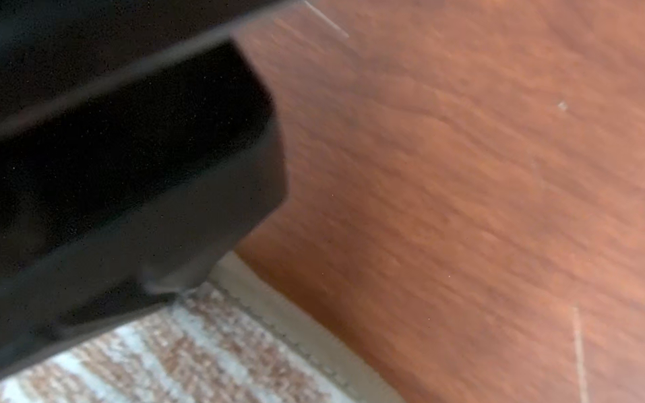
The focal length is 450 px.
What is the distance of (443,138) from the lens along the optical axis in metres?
0.113

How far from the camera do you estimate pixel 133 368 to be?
0.125 m

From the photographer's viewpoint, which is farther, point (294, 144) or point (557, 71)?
point (294, 144)

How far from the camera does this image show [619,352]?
0.084 m

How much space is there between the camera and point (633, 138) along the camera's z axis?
9.3cm

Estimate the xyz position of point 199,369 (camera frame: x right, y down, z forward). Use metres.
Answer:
(-0.030, 0.040, 0.120)

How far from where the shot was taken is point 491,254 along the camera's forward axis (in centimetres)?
10.0

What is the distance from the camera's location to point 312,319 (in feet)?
0.377

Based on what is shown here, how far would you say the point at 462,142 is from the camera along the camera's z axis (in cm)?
11.0

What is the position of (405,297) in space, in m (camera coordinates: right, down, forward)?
(0.020, 0.022, 0.107)

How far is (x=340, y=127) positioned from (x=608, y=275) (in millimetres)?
76

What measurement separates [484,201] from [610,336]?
40 mm

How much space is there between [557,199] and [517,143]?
0.053ft

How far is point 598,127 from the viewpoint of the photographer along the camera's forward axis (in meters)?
0.097

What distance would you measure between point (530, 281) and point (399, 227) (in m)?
0.034

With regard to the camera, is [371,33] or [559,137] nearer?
[559,137]

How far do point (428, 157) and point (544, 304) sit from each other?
4.4 cm

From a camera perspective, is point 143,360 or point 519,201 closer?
point 519,201

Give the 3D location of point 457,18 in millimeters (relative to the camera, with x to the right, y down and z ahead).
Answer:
(36, -44, 119)

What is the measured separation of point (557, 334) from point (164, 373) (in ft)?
0.321

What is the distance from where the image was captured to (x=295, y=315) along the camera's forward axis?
116mm
